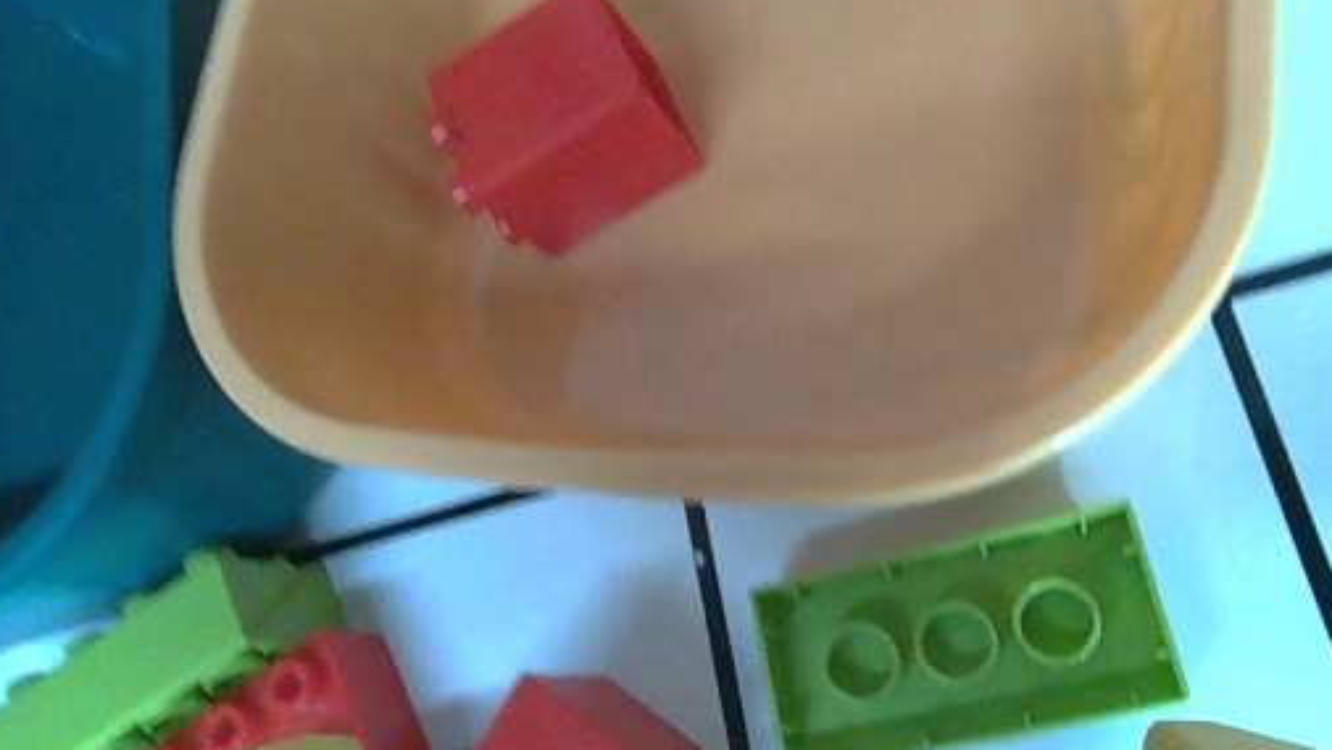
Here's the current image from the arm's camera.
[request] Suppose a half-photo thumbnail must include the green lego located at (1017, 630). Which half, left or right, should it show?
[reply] Right
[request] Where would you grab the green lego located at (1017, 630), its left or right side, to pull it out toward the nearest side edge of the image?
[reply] Right
